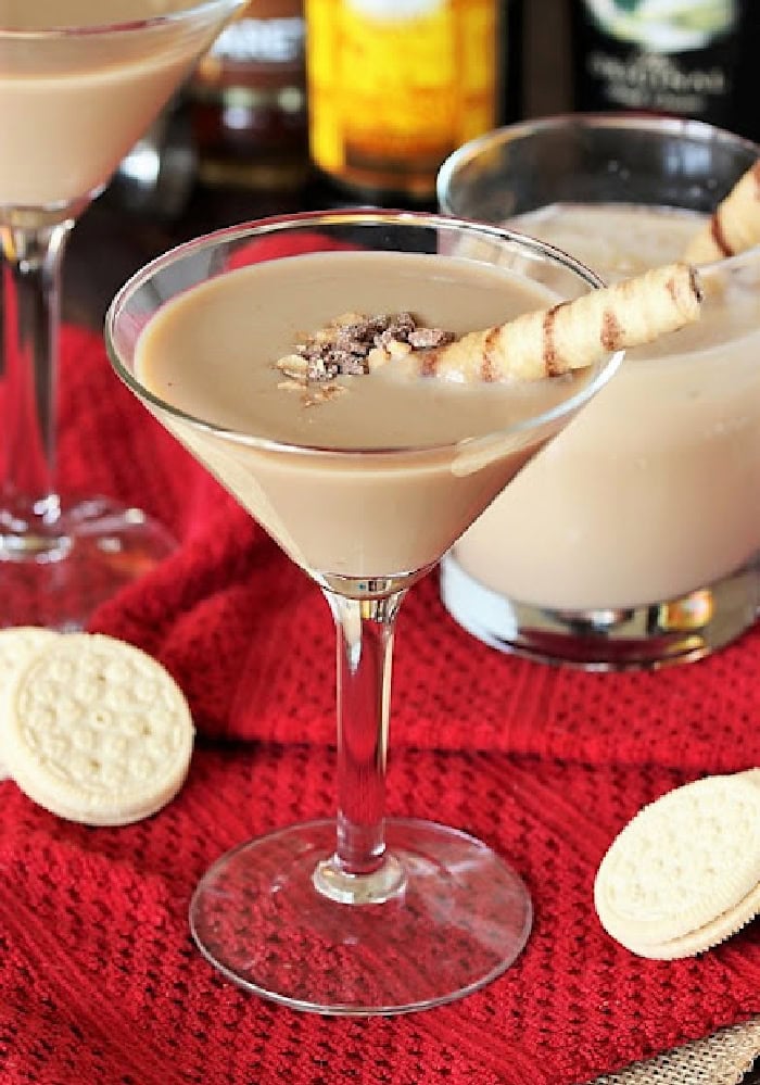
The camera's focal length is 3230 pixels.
Prompt: 100 centimetres: is the crushed cookie garnish at pixel (353, 351) farther than that from the camera? True or false?
Response: false

Prompt: I want to know how far the striped wafer stick at pixel (571, 331) is from the martini glass base at pixel (363, 941). No need to be exact. Spell it out.
Response: sixteen centimetres

Prompt: The martini glass rim at pixel (343, 221) is how far from the crushed cookie garnish at pixel (353, 351)? No need to be exact. Spell it out.
Response: six centimetres

Prompt: Compute the depth of the martini glass base at pixel (363, 941) in camera coordinates. No need to be exact. Spell it out.
Response: seventy-two centimetres

Prompt: whats closer to the camera point (736, 555) or point (301, 270)
Response: point (301, 270)

Prompt: Camera-to-point (749, 908) range? No need to be exact. Spell it out.
Response: sixty-nine centimetres

